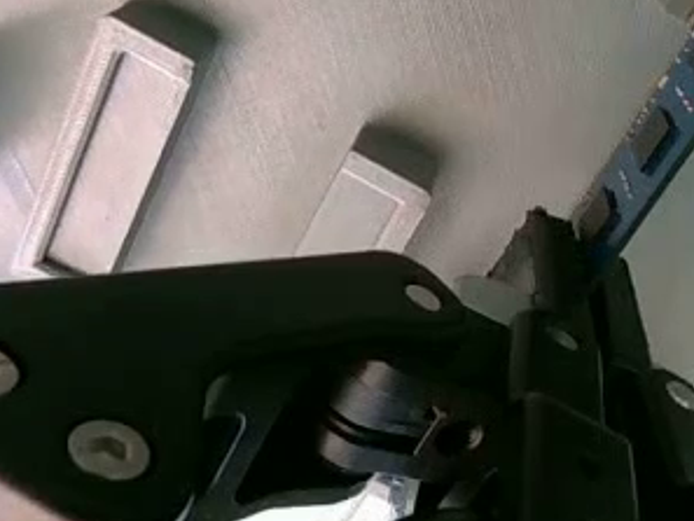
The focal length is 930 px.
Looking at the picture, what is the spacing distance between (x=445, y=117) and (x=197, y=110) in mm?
47

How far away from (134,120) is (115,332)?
0.309 ft

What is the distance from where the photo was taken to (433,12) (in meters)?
0.170

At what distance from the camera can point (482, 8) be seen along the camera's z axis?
0.551 feet

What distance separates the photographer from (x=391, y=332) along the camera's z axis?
109 mm

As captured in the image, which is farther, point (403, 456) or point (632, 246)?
point (632, 246)

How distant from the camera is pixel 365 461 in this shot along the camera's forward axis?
0.364ft

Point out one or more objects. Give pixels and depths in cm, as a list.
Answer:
- grey holder (118,146): 18.2 cm

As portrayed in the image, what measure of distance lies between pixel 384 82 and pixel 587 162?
4.1cm

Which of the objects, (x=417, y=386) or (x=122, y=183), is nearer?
(x=417, y=386)

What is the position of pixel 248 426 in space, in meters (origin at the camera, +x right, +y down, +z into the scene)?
(-0.011, 0.018, 0.103)

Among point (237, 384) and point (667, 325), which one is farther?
point (667, 325)

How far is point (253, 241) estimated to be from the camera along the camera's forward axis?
0.641 ft

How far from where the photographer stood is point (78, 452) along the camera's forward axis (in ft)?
0.253

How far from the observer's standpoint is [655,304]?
0.187 m

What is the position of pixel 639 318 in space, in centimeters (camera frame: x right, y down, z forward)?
(4.6, 0.9, 14.1)

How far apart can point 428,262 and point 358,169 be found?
0.093 ft

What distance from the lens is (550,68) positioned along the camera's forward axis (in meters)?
0.170
